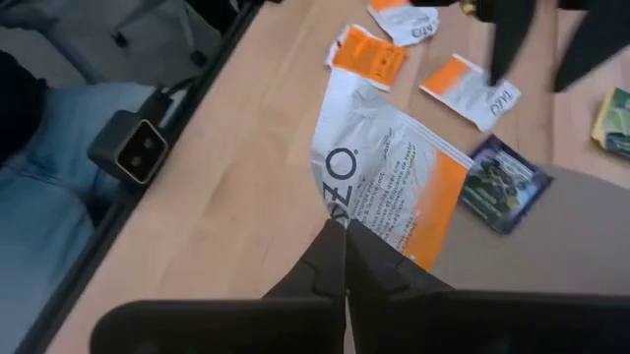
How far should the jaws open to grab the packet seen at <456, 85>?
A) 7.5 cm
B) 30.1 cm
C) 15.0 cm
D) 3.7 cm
A
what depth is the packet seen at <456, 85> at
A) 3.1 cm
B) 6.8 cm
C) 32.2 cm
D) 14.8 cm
C
